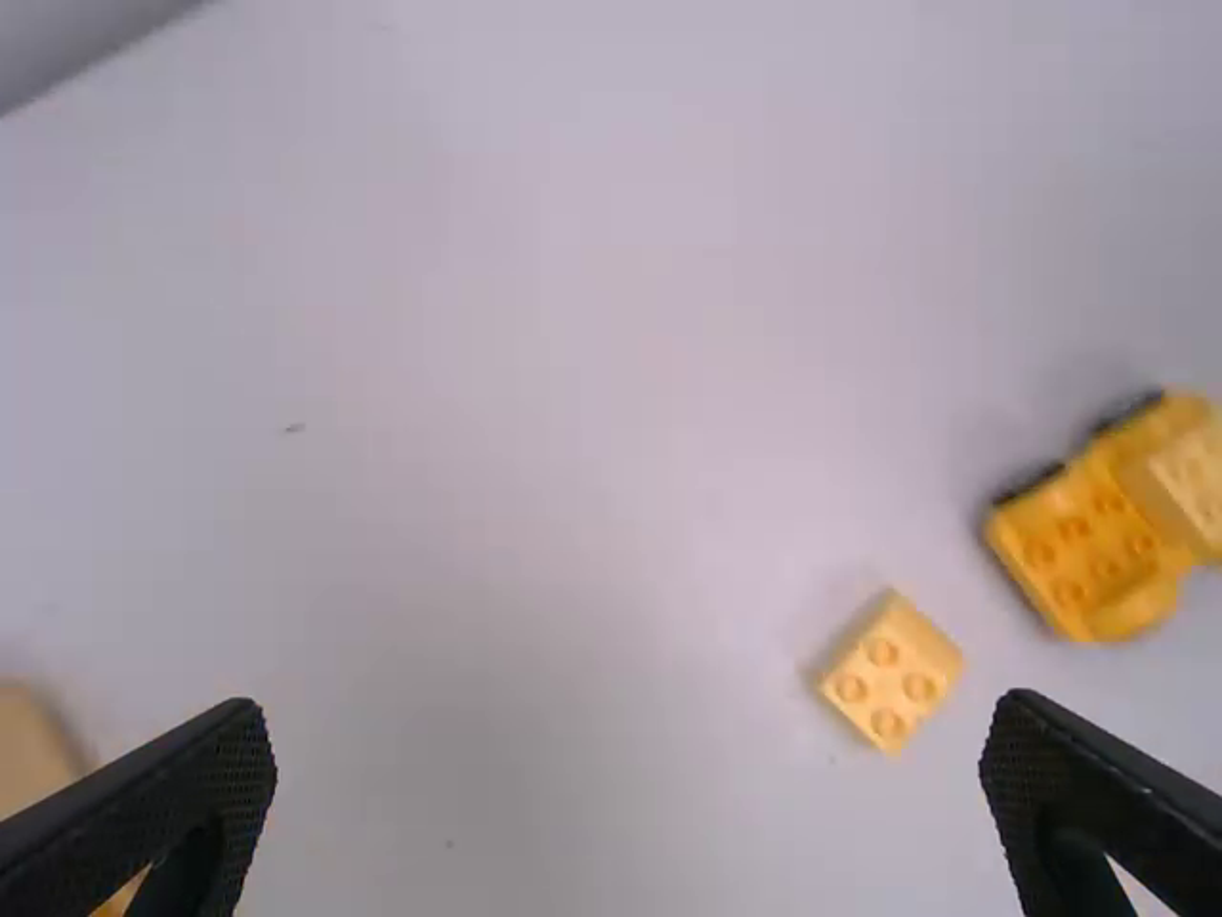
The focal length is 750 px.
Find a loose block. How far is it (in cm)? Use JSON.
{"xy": [886, 675], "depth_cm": 24.8}
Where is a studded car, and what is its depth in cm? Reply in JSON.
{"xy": [1091, 543], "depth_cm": 25.5}
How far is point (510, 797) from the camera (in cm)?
25.7
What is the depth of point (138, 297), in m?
0.289
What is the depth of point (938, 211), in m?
0.304
